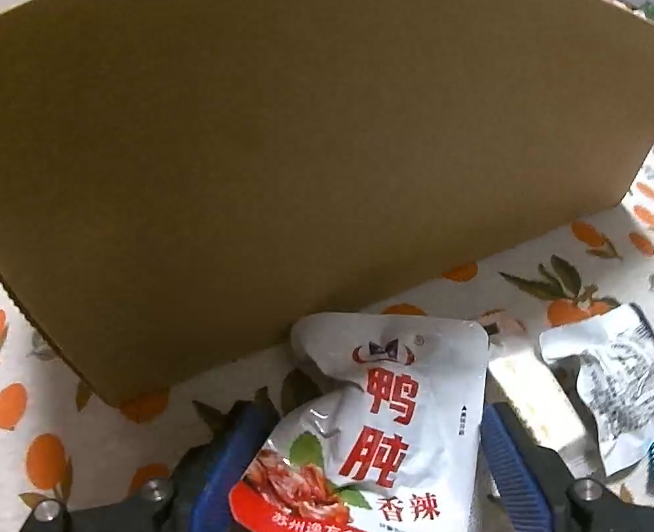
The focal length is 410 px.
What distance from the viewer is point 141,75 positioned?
0.06 metres

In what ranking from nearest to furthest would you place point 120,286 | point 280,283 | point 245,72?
1. point 245,72
2. point 120,286
3. point 280,283

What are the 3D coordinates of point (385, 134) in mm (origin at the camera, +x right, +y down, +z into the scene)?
(13, -32, 94)

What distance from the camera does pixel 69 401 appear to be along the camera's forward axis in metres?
0.12

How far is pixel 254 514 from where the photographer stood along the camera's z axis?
0.08 metres

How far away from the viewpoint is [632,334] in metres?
0.13

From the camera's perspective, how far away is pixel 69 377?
12.9 cm

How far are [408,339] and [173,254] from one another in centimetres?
7.4

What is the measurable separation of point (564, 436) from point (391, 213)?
8.7 centimetres

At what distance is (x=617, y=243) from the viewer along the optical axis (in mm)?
187

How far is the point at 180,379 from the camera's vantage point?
0.13 m

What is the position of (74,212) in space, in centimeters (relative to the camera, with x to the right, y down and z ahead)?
(-5.2, -1.2, 7.0)

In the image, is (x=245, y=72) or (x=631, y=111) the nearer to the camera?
(x=245, y=72)

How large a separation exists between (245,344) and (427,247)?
2.84 inches

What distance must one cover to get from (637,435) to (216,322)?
14.5 centimetres

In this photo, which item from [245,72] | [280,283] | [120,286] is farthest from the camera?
[280,283]

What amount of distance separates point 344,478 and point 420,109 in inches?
3.73

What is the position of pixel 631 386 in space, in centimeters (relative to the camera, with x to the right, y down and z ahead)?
(10.6, 4.0, 10.7)

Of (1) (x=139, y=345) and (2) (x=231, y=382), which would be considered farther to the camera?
(2) (x=231, y=382)

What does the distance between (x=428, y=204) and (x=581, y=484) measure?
9.1 cm

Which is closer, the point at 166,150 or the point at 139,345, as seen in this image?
the point at 166,150

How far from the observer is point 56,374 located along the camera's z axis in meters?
0.13

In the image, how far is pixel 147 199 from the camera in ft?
0.26
